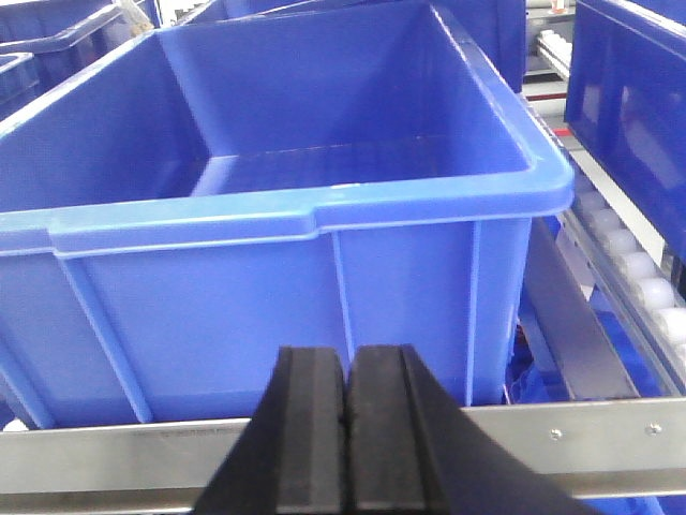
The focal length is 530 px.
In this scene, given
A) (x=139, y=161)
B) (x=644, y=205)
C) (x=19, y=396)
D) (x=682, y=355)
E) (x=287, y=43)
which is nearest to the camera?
(x=19, y=396)

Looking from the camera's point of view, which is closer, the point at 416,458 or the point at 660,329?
the point at 416,458

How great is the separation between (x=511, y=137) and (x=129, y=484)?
12.64 inches

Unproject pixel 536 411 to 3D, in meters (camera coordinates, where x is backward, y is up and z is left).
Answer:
(-0.316, -0.102, -0.115)

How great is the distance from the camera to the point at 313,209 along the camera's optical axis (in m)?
0.24

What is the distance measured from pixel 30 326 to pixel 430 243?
220 mm

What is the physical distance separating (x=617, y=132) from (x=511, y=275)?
34.3 cm

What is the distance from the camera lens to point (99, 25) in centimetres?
73.5

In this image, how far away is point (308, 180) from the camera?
0.63m

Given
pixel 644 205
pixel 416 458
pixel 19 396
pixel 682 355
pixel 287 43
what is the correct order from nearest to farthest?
pixel 416 458 → pixel 19 396 → pixel 682 355 → pixel 644 205 → pixel 287 43

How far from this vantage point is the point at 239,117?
688 millimetres

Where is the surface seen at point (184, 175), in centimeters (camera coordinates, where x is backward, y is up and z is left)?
(-65.9, 8.0, 19.5)

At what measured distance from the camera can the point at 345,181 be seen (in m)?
0.62

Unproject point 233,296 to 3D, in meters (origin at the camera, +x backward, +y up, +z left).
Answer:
(-0.276, -0.029, 0.057)

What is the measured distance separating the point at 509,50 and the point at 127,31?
0.57 metres

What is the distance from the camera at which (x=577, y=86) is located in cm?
62.9

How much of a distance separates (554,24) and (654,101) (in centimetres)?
75.3

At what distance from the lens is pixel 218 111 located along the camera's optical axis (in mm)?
685

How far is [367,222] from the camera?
0.24m

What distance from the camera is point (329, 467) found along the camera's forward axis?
7.5cm

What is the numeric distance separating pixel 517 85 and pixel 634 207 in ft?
0.81

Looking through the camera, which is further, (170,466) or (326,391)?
(170,466)
